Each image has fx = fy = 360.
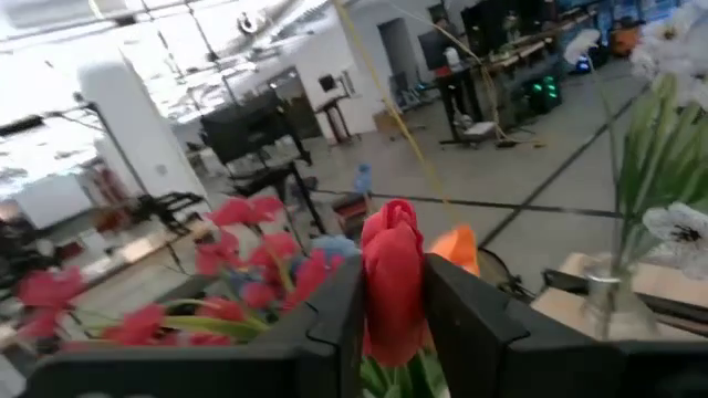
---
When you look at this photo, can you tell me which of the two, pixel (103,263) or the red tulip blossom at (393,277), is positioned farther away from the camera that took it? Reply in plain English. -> My answer is pixel (103,263).
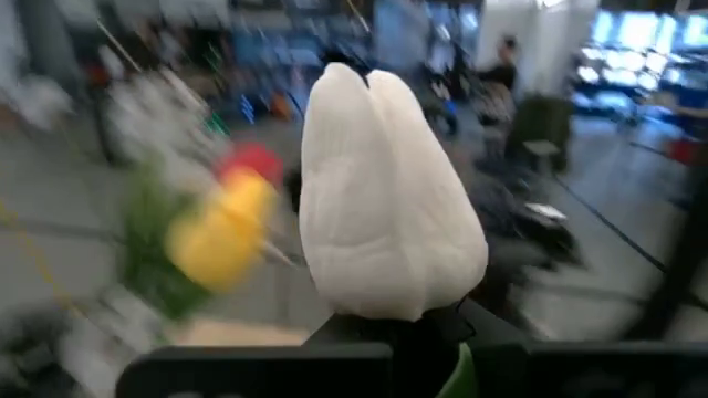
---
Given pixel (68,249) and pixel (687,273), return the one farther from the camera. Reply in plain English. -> Pixel (68,249) is further away.
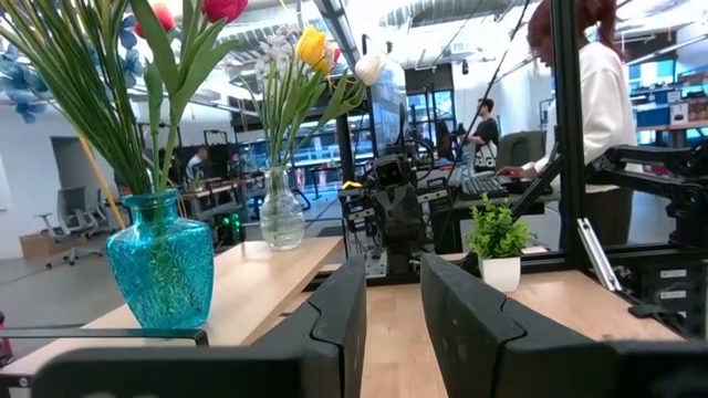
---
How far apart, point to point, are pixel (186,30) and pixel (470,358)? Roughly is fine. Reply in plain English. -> ~1ft
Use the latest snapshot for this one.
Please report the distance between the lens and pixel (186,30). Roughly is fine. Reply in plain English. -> About 1ft from the camera.
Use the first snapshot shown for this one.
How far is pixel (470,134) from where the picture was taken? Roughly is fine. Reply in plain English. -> Depth: 14ft.
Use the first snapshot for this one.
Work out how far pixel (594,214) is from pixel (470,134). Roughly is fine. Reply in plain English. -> About 7ft.
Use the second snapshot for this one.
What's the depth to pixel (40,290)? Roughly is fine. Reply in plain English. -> Roughly 7ft.
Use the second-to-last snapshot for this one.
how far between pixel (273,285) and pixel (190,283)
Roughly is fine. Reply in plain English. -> Around 7ft, point to point.
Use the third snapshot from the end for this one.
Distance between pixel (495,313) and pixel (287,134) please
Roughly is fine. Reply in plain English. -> Straight line: 9ft.
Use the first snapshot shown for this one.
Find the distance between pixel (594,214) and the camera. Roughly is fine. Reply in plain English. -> About 8ft from the camera.
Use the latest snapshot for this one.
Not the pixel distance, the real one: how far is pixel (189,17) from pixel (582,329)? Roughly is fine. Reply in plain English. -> roughly 2ft
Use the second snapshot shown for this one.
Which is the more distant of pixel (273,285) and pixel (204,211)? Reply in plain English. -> Probably pixel (273,285).
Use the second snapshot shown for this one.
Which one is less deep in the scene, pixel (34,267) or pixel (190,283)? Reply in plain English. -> That would be pixel (190,283).
